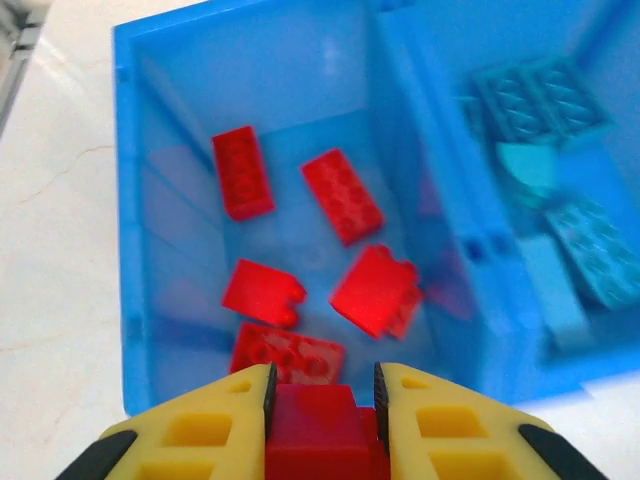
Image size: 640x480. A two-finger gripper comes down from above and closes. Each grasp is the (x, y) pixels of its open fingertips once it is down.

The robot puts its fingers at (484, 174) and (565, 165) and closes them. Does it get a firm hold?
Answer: Yes

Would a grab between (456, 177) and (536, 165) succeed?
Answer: No

